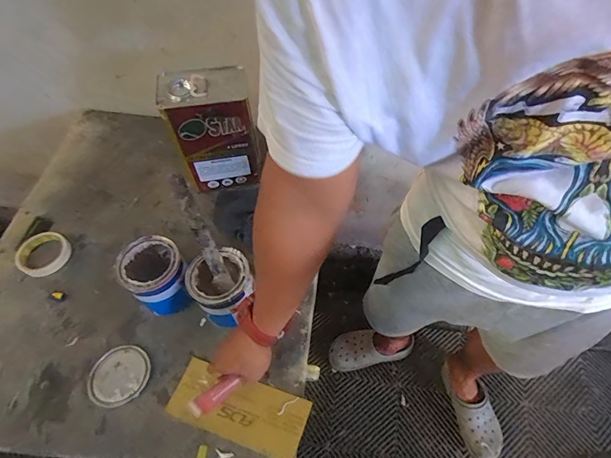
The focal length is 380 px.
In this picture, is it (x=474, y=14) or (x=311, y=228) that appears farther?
(x=311, y=228)

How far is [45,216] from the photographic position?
879mm

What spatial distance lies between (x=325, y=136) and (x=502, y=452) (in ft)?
4.082

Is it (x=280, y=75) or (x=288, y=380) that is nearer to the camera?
(x=280, y=75)

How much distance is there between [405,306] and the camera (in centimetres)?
69.3

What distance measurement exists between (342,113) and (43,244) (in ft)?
2.635

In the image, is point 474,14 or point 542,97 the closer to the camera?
point 474,14

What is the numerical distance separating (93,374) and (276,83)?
25.20 inches

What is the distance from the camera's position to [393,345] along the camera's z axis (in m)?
1.201

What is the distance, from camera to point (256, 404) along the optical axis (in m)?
0.646

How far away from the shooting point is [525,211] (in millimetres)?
317

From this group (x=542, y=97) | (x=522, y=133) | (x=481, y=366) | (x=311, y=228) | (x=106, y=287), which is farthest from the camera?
(x=481, y=366)

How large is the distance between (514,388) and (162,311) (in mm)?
1110

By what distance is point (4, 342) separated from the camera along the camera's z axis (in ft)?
2.373

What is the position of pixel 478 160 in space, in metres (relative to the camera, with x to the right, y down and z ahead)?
(0.142, -0.056, 0.295)

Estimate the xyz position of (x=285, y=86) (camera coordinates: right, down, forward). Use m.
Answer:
(-0.013, -0.101, 0.267)

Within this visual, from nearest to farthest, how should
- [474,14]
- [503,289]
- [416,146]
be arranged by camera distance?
1. [474,14]
2. [416,146]
3. [503,289]

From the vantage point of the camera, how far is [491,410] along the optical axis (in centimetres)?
110.1

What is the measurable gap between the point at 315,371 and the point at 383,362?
2.093ft

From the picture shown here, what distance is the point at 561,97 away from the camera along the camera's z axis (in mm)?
212

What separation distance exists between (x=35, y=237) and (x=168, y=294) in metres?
0.366

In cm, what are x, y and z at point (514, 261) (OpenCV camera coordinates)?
(21.4, 3.4, 36.8)

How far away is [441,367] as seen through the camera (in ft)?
4.046
